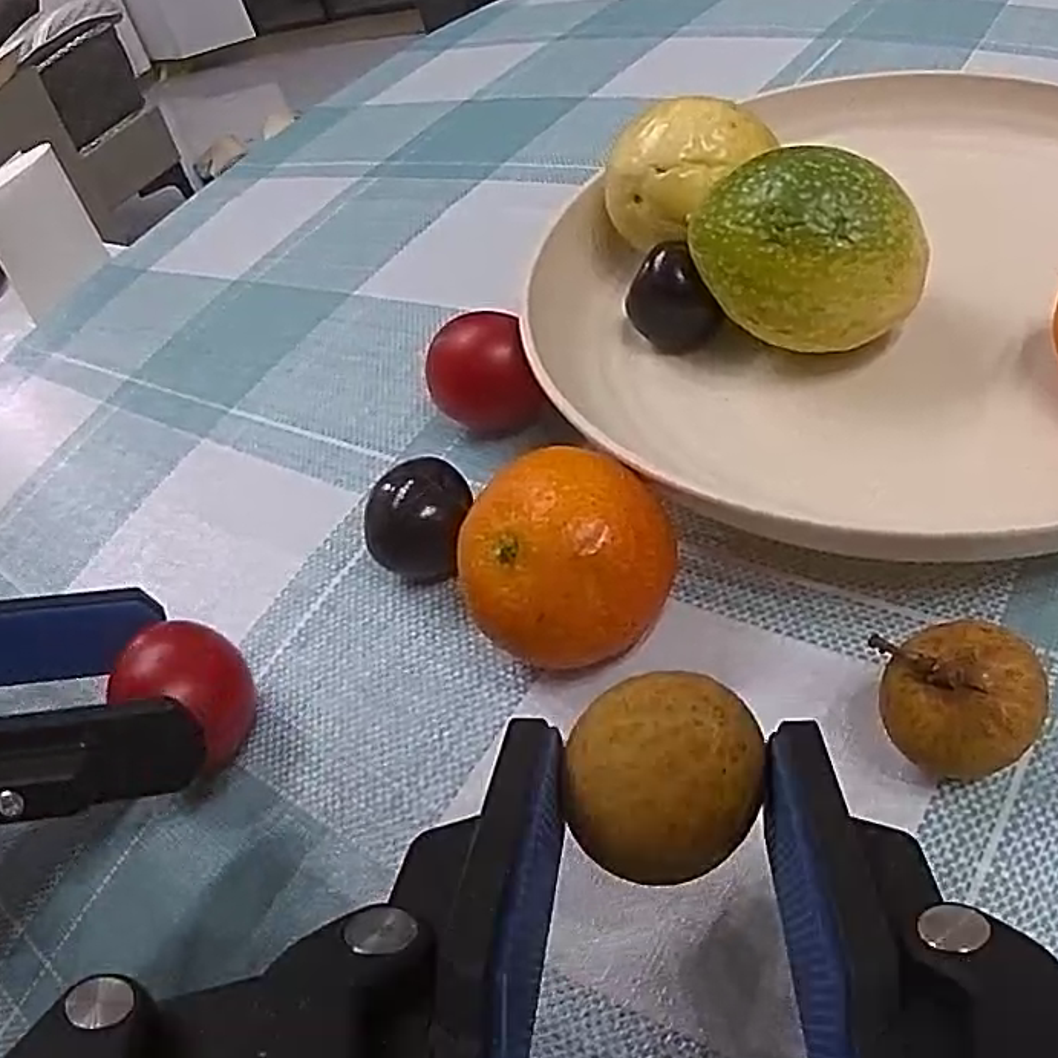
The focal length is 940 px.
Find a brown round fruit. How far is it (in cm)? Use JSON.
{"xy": [662, 763], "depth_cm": 11.1}
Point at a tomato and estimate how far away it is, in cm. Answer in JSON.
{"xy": [483, 383], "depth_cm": 21.5}
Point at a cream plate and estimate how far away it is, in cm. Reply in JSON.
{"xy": [951, 438], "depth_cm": 19.3}
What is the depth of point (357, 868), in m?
0.16
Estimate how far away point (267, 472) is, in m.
0.24
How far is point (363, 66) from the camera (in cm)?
211.2
